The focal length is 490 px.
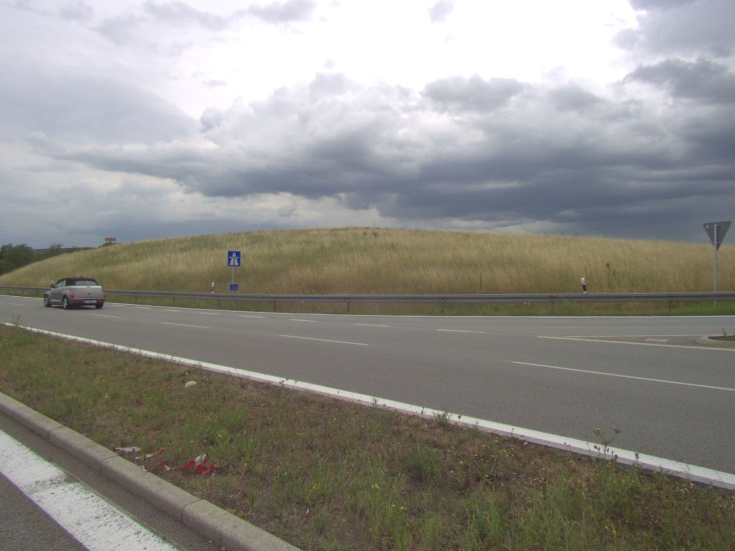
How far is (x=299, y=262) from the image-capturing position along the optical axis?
125 ft

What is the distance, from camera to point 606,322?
52.0ft

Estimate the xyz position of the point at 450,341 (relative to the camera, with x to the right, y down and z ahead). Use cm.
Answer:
(181, 142, 1094)

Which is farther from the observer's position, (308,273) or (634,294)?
(308,273)

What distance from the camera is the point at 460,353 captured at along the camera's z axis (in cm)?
931

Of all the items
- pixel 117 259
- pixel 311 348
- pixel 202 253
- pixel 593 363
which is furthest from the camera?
pixel 117 259

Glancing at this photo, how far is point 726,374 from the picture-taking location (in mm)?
7368

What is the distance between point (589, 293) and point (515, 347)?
1389 cm

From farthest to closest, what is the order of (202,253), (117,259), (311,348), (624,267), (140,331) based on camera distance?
(117,259), (202,253), (624,267), (140,331), (311,348)

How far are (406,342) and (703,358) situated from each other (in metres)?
5.30

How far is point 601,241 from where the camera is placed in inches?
1544

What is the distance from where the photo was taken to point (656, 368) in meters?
7.87

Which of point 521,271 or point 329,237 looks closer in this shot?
point 521,271

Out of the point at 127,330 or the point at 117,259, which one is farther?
the point at 117,259

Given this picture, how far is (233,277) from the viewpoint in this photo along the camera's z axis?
34.3m

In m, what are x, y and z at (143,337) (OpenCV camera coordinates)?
(-5.49, 1.47, 11.60)

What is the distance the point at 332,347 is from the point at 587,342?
18.1 ft

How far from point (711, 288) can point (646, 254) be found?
932 cm

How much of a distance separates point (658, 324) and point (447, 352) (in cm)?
875

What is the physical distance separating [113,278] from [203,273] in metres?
11.2

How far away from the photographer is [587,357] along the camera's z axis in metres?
8.87

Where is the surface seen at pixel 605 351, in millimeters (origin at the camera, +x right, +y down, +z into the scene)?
(4476, 1400, 9632)

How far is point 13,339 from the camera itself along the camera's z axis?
32.9 feet
